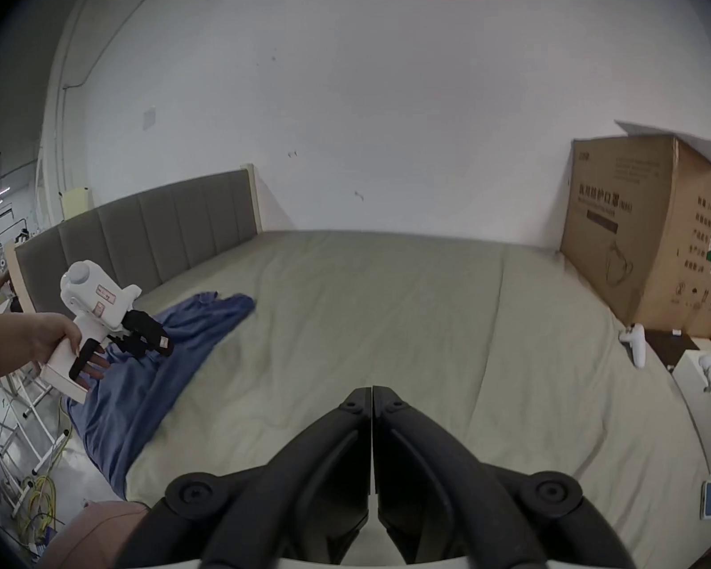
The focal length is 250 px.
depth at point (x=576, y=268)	69cm
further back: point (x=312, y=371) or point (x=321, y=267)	point (x=321, y=267)
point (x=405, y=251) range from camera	87cm
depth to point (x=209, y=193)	95cm
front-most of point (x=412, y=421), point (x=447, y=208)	point (x=412, y=421)
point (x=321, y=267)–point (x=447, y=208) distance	60cm
